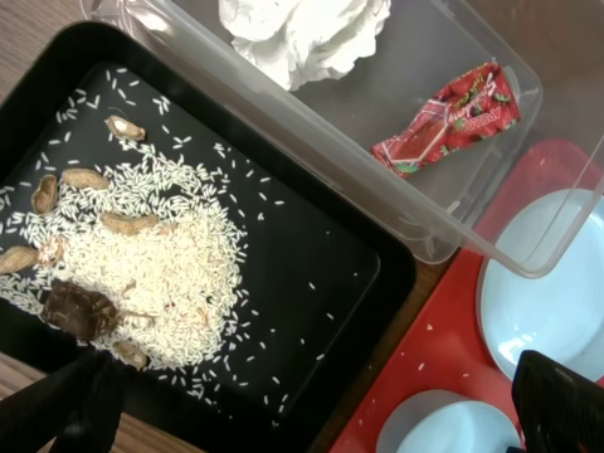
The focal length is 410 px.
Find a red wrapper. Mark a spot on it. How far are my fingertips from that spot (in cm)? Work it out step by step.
Where the fingertips would meet: pixel (314, 372), depth ≈ 9.5 cm
Red wrapper: pixel (471, 111), depth ≈ 31.9 cm
Forward = object depth - fingertip depth = 31.9 - 9.5 = 22.4 cm
Right of the fingertips ≈ 12.1 cm
Down from the fingertips ≈ -12.5 cm
Total distance = sqrt(forward^2 + right^2 + down^2) = sqrt(22.4^2 + 12.1^2 + (-12.5)^2) = 28.4 cm
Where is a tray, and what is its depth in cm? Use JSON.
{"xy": [320, 249], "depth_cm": 31.3}
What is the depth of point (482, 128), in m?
0.321
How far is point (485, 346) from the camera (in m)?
0.361
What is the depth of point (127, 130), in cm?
26.7
